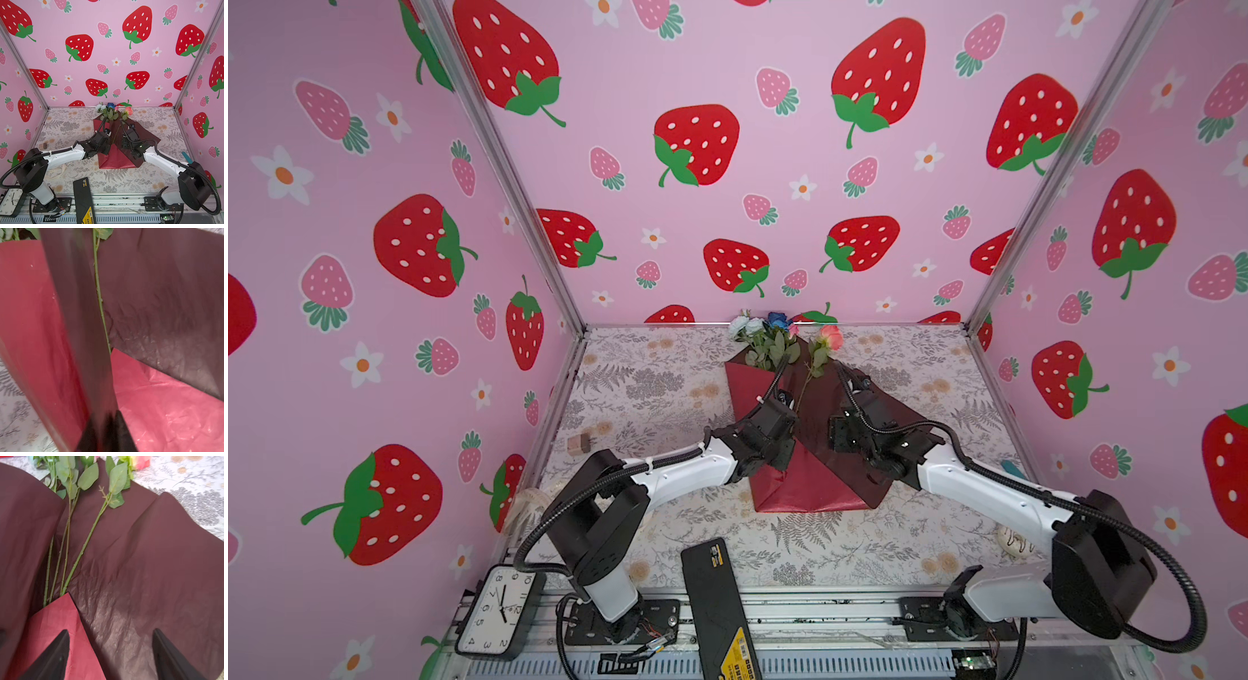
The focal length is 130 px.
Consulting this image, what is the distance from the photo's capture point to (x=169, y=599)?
0.214 metres

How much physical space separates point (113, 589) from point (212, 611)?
0.161 meters

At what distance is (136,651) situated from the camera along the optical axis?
198 mm

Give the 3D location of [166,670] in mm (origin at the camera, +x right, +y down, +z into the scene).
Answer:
(32, 57, 76)

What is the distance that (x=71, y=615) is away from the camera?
220 mm

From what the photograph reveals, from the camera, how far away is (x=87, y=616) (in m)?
0.221

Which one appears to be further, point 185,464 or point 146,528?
point 185,464

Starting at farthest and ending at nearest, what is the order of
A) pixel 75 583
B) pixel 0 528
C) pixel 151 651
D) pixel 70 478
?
pixel 70 478, pixel 75 583, pixel 151 651, pixel 0 528

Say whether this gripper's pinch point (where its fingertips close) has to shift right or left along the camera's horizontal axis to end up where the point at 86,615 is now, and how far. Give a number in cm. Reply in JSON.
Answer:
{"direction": "left", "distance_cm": 4.3}

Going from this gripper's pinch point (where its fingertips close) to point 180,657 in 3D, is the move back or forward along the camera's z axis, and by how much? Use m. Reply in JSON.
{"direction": "back", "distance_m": 0.028}

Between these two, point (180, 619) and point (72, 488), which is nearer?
point (180, 619)

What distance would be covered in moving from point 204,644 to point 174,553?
5.52 inches

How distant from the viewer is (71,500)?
0.295m

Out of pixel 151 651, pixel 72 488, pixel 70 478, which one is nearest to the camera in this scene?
pixel 151 651

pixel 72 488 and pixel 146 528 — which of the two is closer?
pixel 146 528

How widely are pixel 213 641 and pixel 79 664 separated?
0.673 ft

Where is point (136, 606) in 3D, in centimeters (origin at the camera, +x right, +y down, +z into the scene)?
(4.2, 6.1, 21.6)

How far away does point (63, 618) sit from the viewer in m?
0.220

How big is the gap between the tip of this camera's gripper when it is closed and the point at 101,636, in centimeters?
12.8

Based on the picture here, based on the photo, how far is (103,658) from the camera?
0.199 m

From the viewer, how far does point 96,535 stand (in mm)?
264

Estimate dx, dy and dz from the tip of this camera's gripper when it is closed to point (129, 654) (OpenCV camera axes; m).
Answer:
(0.029, 0.077, 0.102)

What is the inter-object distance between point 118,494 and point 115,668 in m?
0.314

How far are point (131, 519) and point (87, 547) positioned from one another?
0.109 metres

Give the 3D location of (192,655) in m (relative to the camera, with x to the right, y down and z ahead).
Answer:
(0.119, 0.120, 0.189)

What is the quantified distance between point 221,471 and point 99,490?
279mm

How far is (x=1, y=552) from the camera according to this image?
0.139 metres
